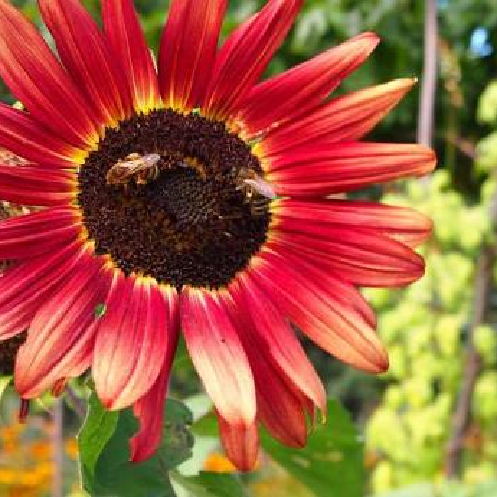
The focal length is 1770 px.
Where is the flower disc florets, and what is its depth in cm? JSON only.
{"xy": [173, 200], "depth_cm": 44.1}
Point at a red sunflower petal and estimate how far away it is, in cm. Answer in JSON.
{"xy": [156, 393], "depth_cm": 40.7}
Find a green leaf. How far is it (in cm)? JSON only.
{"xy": [94, 435], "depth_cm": 41.2}
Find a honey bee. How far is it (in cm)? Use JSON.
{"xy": [134, 170], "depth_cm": 42.7}
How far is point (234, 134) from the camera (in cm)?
44.7
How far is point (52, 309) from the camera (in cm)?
40.5
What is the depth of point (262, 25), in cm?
43.3
